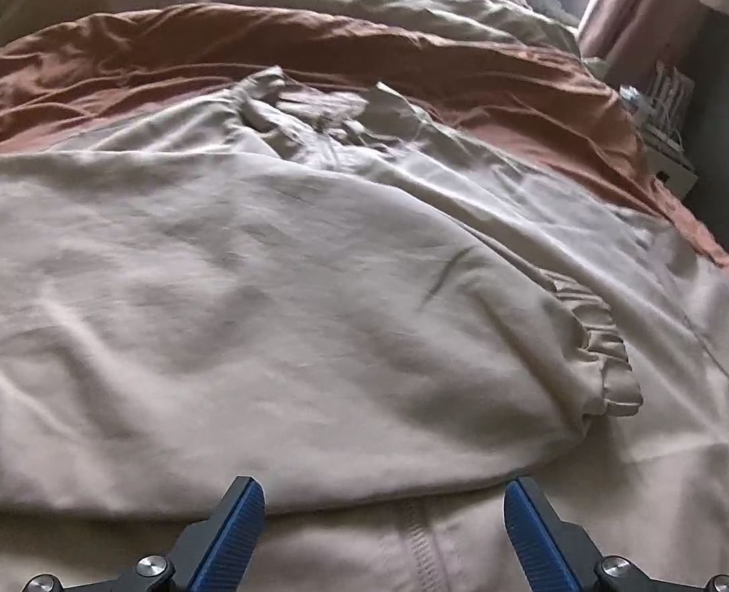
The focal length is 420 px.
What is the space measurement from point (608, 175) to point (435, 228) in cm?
42.1

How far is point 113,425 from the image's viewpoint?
131mm

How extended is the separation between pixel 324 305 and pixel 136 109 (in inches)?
13.95

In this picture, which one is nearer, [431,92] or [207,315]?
[207,315]

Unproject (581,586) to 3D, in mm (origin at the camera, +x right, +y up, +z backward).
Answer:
(42, -54, -57)

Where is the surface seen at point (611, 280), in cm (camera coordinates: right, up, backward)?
(19.9, 2.0, -29.5)

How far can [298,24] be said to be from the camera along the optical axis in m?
0.48

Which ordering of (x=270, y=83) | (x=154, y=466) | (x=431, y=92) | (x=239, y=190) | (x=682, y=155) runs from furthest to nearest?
1. (x=682, y=155)
2. (x=431, y=92)
3. (x=270, y=83)
4. (x=239, y=190)
5. (x=154, y=466)

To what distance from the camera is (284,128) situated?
1.044 feet

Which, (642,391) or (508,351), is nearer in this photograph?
(508,351)

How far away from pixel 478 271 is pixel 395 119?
0.820 ft

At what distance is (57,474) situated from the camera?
0.11 metres

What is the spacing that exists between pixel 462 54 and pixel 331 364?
21.78 inches

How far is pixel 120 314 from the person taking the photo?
17.0 cm

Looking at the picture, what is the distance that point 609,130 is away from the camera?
1.811 feet

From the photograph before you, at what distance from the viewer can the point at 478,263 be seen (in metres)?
0.21

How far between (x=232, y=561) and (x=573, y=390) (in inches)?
5.87

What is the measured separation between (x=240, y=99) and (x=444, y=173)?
0.20 metres

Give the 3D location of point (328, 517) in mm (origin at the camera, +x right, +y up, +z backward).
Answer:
(-13, -76, -129)

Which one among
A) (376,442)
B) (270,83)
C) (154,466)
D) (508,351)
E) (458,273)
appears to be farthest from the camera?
(270,83)

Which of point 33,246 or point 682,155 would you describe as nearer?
point 33,246

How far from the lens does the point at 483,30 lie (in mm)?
687

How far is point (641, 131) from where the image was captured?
3.635 feet
